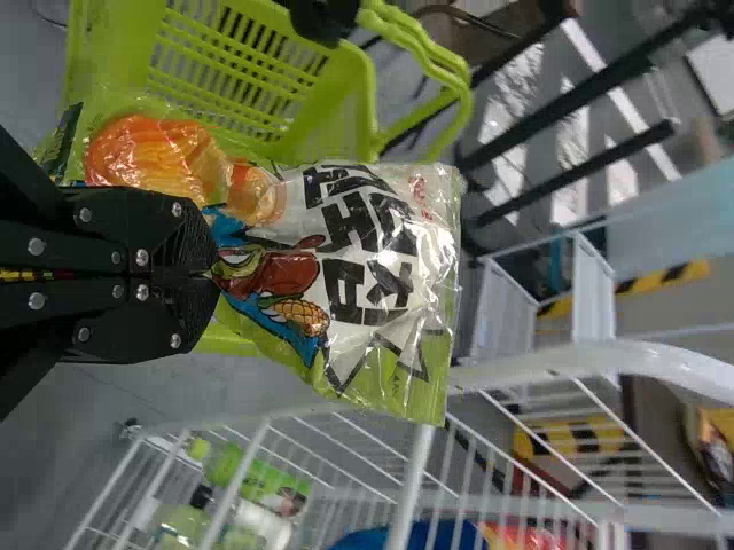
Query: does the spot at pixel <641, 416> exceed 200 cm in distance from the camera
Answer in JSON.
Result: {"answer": false}
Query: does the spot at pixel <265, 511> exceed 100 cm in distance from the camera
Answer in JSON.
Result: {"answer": false}
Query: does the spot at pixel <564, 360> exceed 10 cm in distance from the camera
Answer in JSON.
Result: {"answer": true}
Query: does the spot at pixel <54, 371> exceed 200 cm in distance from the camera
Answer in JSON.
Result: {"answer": false}
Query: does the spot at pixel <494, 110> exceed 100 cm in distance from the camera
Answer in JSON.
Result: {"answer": true}
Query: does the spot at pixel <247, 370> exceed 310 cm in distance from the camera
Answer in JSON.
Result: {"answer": false}
